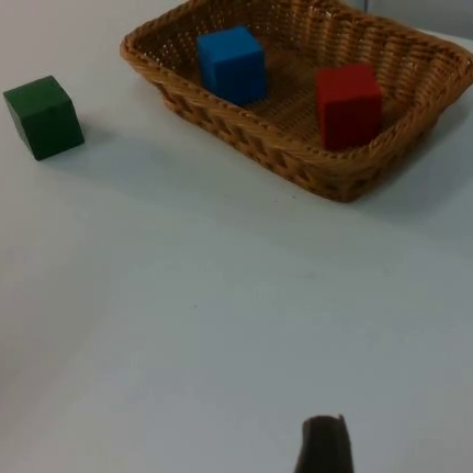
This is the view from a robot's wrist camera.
- If this image had been mistakenly mirrored left-to-right, on which side of the green cube at <41, 107> would the red cube at <348, 92> appear, left or right?
- left
- If I put my fingers on the right side of the green cube at <41, 107>, from the camera's view, are they between the green cube at <41, 107> and the red cube at <348, 92>?
- yes
